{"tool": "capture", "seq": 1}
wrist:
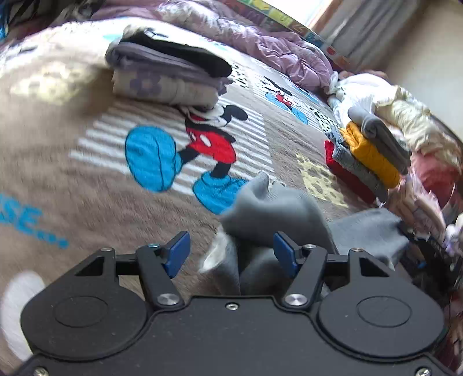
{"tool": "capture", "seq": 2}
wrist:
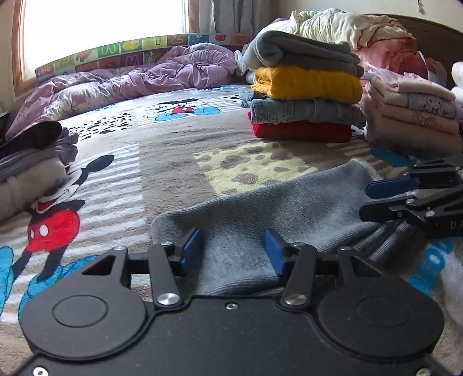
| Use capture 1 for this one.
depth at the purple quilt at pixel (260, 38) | 1170 mm |
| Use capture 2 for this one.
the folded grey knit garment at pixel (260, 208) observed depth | 165 mm |
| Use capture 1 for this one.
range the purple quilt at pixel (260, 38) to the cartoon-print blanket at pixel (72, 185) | 1436 mm |
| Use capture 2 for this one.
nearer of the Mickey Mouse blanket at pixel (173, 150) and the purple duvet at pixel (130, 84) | the Mickey Mouse blanket |
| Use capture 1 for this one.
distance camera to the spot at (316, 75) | 1244 mm |
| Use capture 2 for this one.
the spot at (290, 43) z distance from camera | 292 mm |
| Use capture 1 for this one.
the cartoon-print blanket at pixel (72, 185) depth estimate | 178 mm |
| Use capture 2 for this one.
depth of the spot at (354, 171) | 210 mm |
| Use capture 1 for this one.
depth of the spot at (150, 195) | 223 mm |
